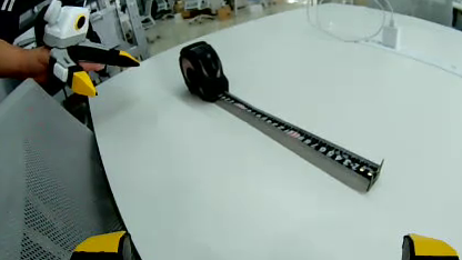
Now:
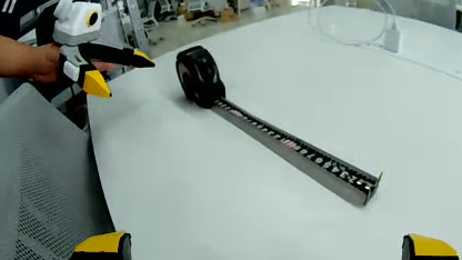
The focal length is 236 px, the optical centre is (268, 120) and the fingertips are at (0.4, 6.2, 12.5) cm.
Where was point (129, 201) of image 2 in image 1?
[132, 197]
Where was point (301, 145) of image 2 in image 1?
[305, 135]
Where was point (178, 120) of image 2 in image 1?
[181, 114]
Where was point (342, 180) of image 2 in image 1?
[346, 167]
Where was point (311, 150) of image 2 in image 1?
[315, 140]
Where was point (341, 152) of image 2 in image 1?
[343, 142]
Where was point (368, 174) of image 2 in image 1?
[370, 162]
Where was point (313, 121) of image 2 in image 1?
[315, 113]
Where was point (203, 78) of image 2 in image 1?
[208, 72]
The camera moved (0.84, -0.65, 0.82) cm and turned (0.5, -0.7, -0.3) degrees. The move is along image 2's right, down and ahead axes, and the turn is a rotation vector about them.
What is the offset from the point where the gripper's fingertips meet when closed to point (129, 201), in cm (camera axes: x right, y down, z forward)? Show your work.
Same point in image 1: (132, 197)
Lens distortion: too large to triangulate
Depth ~ 20.8 cm
Right of the camera ~ -14.7 cm
Down from the camera ~ 8.6 cm
From the fingertips = (right, down, depth) - fingertips = (-14.7, 8.6, 20.8) - (0.4, 6.2, 12.5) = (-15.1, 2.4, 8.3) cm
Is that point where the fingertips would close? no
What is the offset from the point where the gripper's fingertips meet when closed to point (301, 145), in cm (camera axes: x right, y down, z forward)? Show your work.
Same point in image 1: (305, 135)
Lens distortion: small
With the camera's turn undone = (305, 135) rotated by (-0.5, 0.7, 0.3) degrees = (308, 137)
Shift in y = 137 - 145 = -8 px, too small to triangulate
Depth ~ 24.5 cm
Right of the camera = (x - centre x) * depth / focal length = (301 - 268) * 24.5 / 236 = 3.4 cm
Down from the camera = (y - centre y) * depth / focal length = (145 - 120) * 24.5 / 236 = 2.6 cm
From the fingertips = (right, down, depth) - fingertips = (3.4, 2.6, 24.5) - (0.4, 6.2, 12.5) = (3.0, -3.6, 12.0) cm
Is that point where the fingertips would close? no
